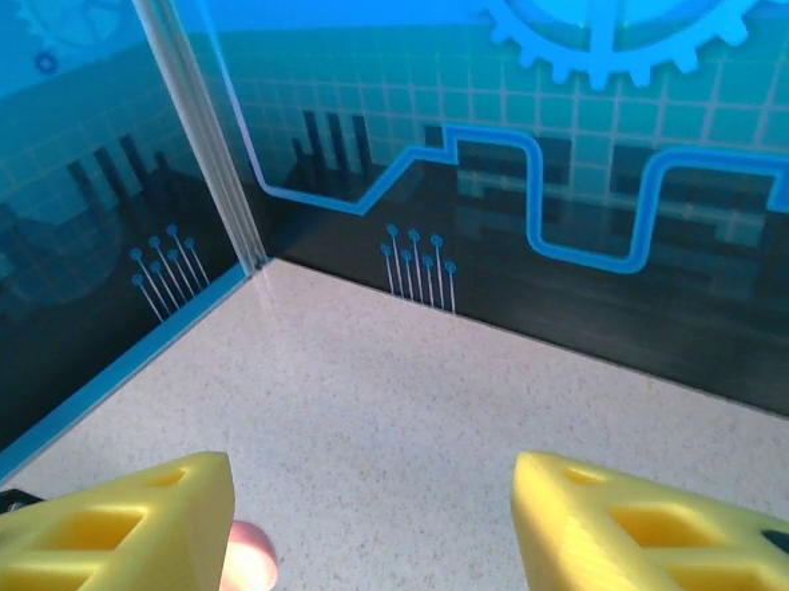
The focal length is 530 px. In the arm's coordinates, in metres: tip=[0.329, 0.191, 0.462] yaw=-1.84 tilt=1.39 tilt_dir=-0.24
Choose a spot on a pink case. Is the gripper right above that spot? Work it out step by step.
Pink case: at (249, 559)
Spot straight below the gripper: below the image
Gap right in the image ≈ -0.047 m
Gap up in the image ≈ 0.018 m
Image right, in the arm's axes = (cos(yaw), sin(yaw)) = (cos(-1.84), sin(-1.84)) = (-0.266, -0.964)
Image up, in the arm's axes = (-sin(yaw), cos(yaw)) = (0.964, -0.266)
Move = gap right × image right + gap up × image up = -0.047 × (-0.266, -0.964) + 0.018 × (0.964, -0.266) = (0.030, 0.041) m
Target = tip + move = (0.329, 0.191) + (0.030, 0.041) = (0.359, 0.232) m
Distance to move = √(0.030² + 0.041²) = 0.051 m
Lined up (within 0.02 m)? 0.051 ≥ 0.02, so no
